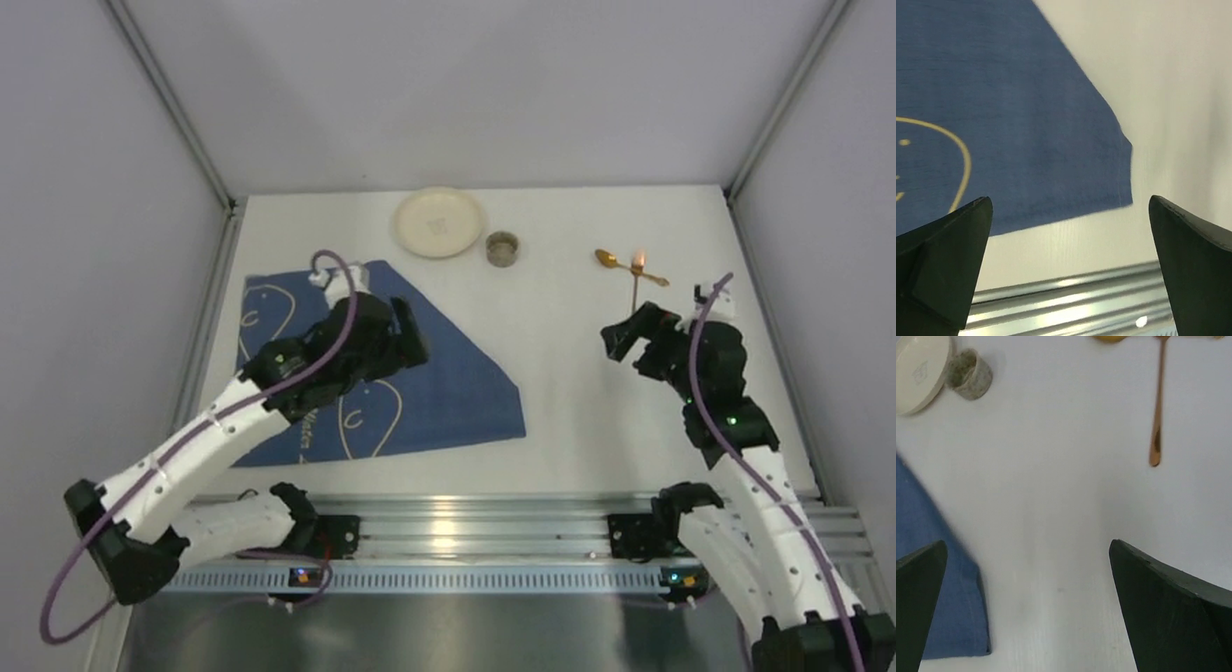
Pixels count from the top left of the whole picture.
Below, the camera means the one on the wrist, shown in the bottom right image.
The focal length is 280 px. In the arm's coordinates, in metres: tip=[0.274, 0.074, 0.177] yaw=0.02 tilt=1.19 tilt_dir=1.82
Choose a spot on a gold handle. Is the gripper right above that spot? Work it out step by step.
Gold handle: at (1157, 406)
Spot straight below the gripper: (1109, 560)
Gap right in the image ≈ 0.064 m
Gap up in the image ≈ 0.164 m
Image right, in the arm's axes = (cos(yaw), sin(yaw)) = (cos(0.02), sin(0.02)) = (1.000, 0.020)
Image up, in the arm's axes = (-sin(yaw), cos(yaw)) = (-0.020, 1.000)
Move = gap right * image right + gap up * image up = 0.064 * (1.000, 0.020) + 0.164 * (-0.020, 1.000) = (0.061, 0.165) m
Target = tip + move = (0.274, 0.074) + (0.061, 0.165) = (0.335, 0.239) m
Distance to move = sqrt(0.061^2 + 0.165^2) = 0.176 m
Lined up (within 0.02 m)? 0.176 >= 0.02, so no
